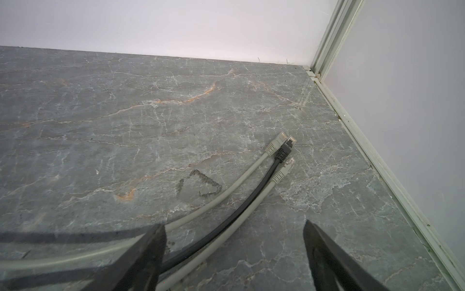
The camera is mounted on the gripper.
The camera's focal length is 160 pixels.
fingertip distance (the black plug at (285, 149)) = 0.143 meters
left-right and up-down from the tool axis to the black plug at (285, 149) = right 0.069 meters; down 0.020 meters
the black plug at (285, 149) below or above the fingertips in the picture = above
